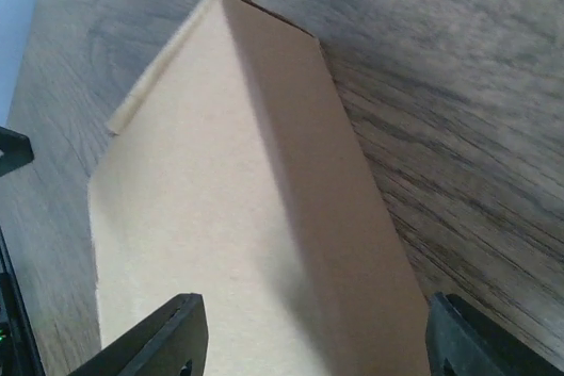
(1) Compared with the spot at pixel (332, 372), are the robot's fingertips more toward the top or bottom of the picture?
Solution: Top
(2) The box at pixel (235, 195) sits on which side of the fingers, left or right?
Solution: Left
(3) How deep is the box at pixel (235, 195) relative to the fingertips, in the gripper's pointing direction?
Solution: 35 millimeters
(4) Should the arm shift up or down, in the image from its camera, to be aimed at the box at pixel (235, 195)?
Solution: Up
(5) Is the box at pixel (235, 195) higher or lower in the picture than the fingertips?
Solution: Higher
